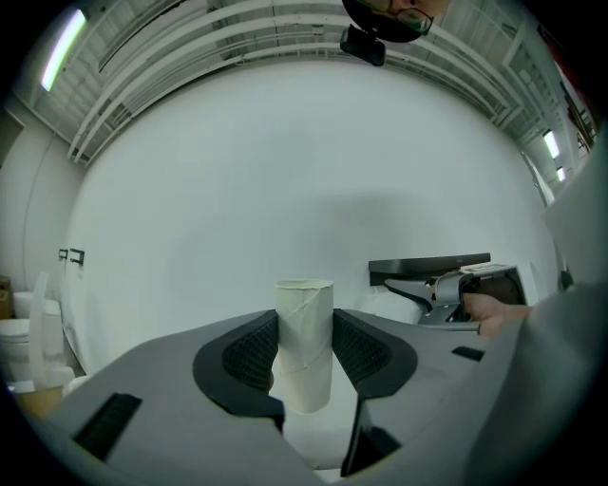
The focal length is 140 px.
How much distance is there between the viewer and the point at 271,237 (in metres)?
0.282

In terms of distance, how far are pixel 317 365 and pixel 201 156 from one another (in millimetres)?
552

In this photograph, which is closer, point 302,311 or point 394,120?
point 302,311

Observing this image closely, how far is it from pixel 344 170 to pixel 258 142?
0.253m

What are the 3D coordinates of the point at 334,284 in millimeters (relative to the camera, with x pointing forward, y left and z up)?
(258, -60, -79)

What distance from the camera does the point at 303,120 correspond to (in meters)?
0.376

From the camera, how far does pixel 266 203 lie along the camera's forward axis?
30.1cm

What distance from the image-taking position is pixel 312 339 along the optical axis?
0.077 meters

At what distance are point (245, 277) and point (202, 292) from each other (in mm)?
109

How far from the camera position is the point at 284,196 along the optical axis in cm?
30.3

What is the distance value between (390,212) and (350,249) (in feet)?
0.438

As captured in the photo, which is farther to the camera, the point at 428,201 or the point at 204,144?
the point at 204,144

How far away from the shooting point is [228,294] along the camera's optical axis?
0.853 ft

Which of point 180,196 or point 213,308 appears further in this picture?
point 180,196

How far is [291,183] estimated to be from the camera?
310 millimetres

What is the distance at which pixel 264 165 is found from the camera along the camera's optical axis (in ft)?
1.073

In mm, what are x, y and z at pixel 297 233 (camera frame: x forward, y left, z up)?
(283, 10, 18)

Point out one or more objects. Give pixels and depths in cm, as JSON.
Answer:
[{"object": "empty cardboard tube", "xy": [304, 336], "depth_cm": 7.6}]
